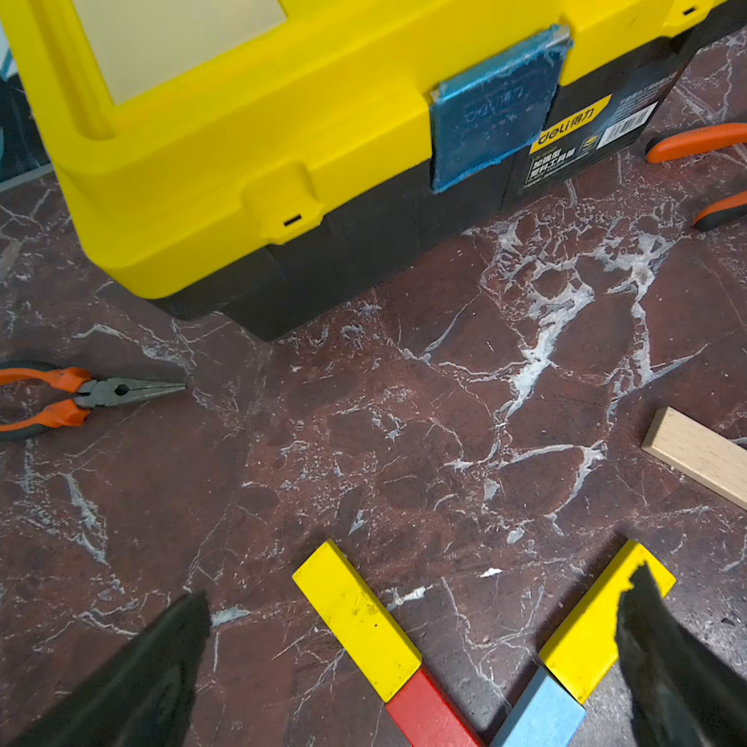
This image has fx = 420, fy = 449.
how far is the light-blue block seen at (545, 717) in front of gripper along the direction its pointing
A rough figure will do. -> It's 7cm.
The light-blue block seen at (545, 717) — how much sideways and how much up or down to line up? A rough figure will do. -> 8cm right and 19cm down to line up with the light-blue block seen at (545, 717).
